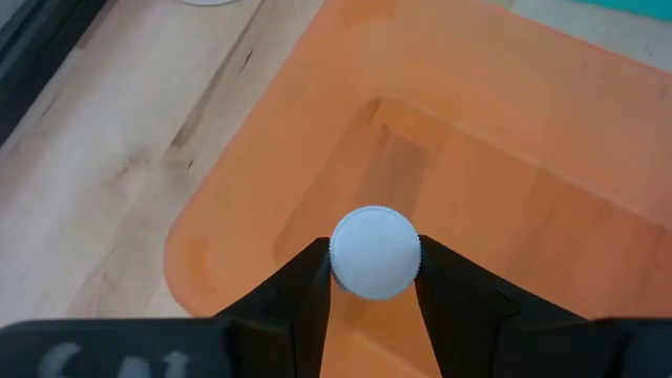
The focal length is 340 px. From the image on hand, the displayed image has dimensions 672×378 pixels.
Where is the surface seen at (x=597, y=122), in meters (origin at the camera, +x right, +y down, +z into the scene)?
(0.124, -0.034, 0.161)

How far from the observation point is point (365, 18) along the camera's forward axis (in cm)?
18.9

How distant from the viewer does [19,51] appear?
0.190 metres

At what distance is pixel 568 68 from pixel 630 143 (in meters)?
0.046

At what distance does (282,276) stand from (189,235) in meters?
0.116

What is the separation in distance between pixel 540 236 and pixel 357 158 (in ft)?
0.299

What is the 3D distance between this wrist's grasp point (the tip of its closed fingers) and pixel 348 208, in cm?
5.6

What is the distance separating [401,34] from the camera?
18.4 centimetres

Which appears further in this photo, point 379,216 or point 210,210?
point 210,210

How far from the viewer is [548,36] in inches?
6.85

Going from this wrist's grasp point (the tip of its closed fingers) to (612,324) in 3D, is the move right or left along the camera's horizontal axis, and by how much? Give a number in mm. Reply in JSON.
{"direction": "right", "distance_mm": 19}

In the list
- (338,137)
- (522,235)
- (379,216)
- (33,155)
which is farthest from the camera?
(33,155)

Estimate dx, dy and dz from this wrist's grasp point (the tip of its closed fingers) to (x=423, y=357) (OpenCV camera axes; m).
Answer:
(0.026, 0.052, 0.036)

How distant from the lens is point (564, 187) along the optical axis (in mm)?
156

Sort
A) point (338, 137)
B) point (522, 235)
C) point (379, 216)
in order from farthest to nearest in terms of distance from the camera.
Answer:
point (338, 137) → point (522, 235) → point (379, 216)

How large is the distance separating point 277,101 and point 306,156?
37mm

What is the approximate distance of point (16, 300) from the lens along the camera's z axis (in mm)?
176

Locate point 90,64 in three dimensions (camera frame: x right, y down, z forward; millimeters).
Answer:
(-152, -78, 205)

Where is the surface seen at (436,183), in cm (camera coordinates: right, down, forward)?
(4.6, -0.5, 16.2)

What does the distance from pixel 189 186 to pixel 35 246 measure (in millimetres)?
91

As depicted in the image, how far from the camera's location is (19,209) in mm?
188

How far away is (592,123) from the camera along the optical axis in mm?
161

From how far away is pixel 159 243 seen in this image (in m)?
0.174

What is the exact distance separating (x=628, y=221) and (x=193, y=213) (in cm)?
20.5

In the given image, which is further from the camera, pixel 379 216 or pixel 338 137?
pixel 338 137

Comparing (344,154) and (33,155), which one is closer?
(344,154)

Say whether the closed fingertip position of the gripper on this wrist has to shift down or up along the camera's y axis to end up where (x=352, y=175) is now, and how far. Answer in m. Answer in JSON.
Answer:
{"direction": "up", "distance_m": 0.027}
